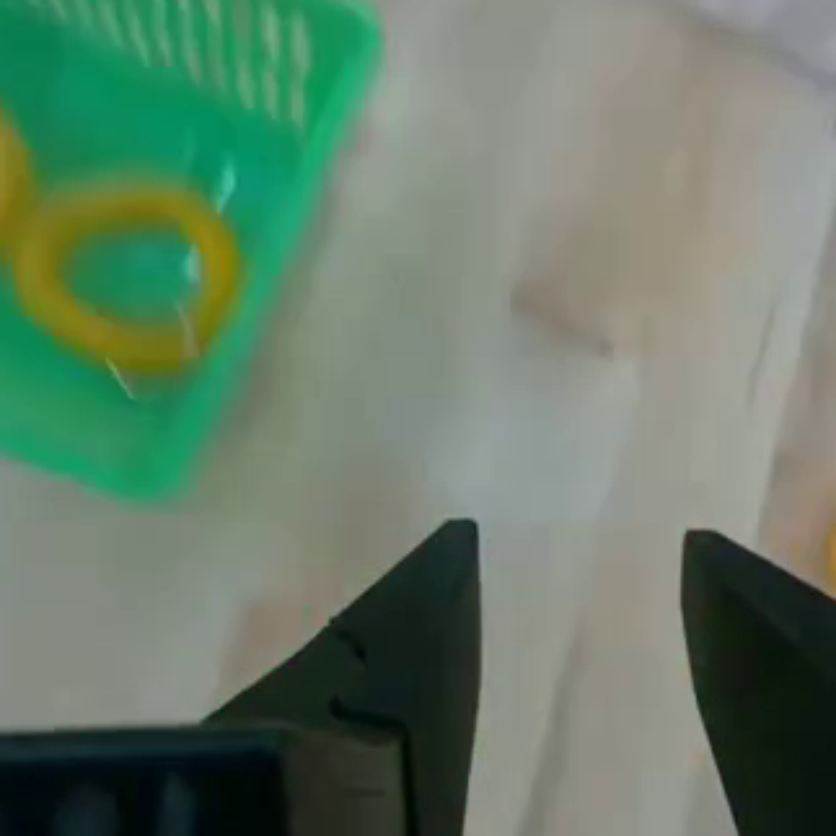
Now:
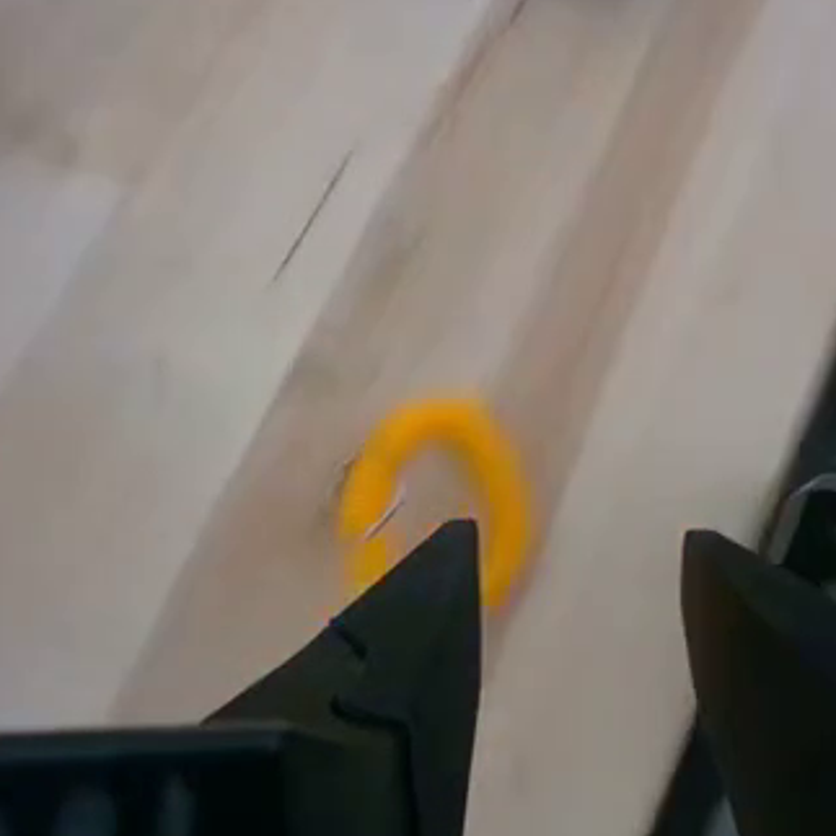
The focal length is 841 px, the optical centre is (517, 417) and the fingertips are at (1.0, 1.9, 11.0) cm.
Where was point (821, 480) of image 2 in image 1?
out of view
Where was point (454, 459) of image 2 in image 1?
out of view
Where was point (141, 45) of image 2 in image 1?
[634, 254]
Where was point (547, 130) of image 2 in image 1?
out of view
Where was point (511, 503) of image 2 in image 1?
out of view
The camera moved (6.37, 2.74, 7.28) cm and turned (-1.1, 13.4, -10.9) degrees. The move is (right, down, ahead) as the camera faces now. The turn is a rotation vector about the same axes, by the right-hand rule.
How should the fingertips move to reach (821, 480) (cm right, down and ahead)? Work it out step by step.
Match in image 1: out of view, so can't triangulate
Depth ~ 22.8 cm
Right of the camera = (x - centre x) * depth / focal length = (821 - 517) * 22.8 / 841 = 8.2 cm
Down from the camera = (y - centre y) * depth / focal length = (480 - 417) * 22.8 / 841 = 1.7 cm
Offset = (right, down, depth) - fingertips = (8.2, 1.7, 22.8) - (1.0, 1.9, 11.0) = (7.2, -0.2, 11.8) cm
Would the fingertips close on that exact spot? no
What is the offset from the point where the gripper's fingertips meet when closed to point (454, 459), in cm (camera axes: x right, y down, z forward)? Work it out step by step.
Match in image 1: out of view, so can't triangulate
Depth ~ 20.1 cm
Right of the camera = (x - centre x) * depth / focal length = (454 - 517) * 20.1 / 841 = -1.5 cm
Down from the camera = (y - centre y) * depth / focal length = (459 - 417) * 20.1 / 841 = 1.0 cm
Offset = (right, down, depth) - fingertips = (-1.5, 1.0, 20.1) - (1.0, 1.9, 11.0) = (-2.5, -0.9, 9.1) cm
Would the fingertips close on that exact spot? no
